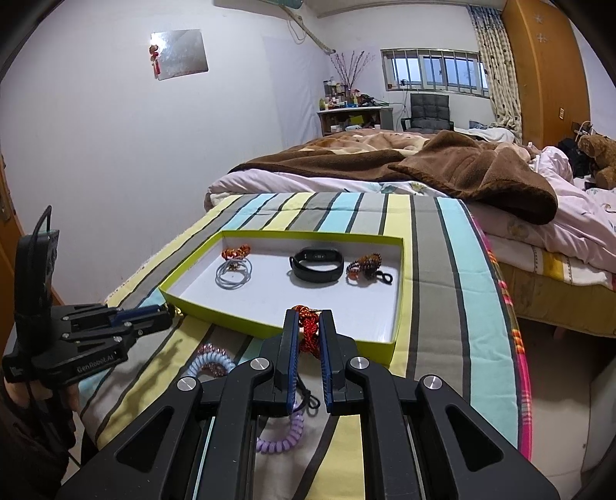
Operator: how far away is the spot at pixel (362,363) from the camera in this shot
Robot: 7.3 cm
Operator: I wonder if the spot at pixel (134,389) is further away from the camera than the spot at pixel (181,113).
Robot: no
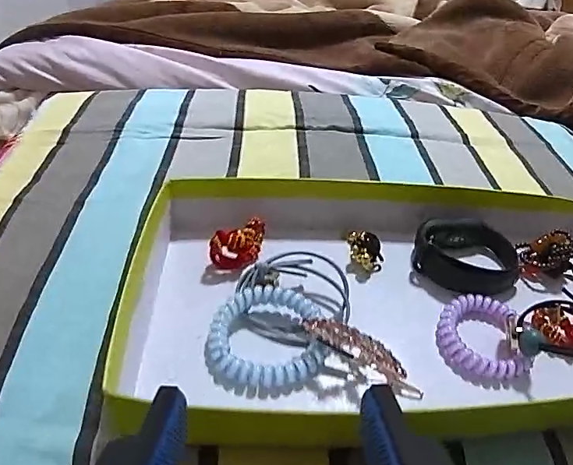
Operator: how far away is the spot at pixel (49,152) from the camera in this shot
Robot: 36.2 cm
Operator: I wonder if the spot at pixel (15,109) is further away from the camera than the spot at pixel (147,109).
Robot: yes
